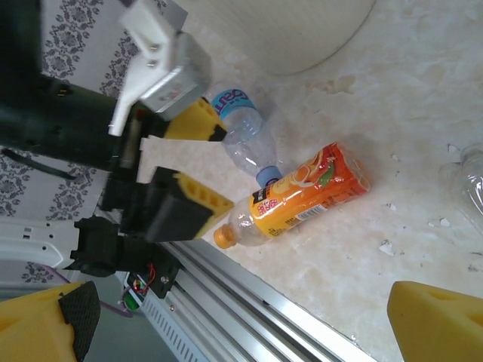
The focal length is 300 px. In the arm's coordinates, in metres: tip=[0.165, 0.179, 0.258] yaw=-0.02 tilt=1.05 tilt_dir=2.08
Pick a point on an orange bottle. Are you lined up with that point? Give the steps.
Orange bottle: pixel (330, 179)
Spot straight below the gripper: (423, 303)
Error right in the image ≈ -0.046 m
Error up in the image ≈ 0.116 m
Image right, in the arm's axes = (cos(yaw), sin(yaw)) = (cos(-0.02), sin(-0.02)) = (1.000, -0.020)
Image up, in the arm's axes = (-sin(yaw), cos(yaw)) = (0.020, 1.000)
Move = error right × image right + error up × image up = -0.046 × (1.000, -0.020) + 0.116 × (0.020, 1.000) = (-0.044, 0.117) m
Goal = tip + move = (0.165, 0.179) + (-0.044, 0.117) = (0.121, 0.296) m
Distance to move = √((-0.044)² + 0.117²) = 0.125 m
Lined up (within 0.02 m)? 0.125 ≥ 0.02, so no
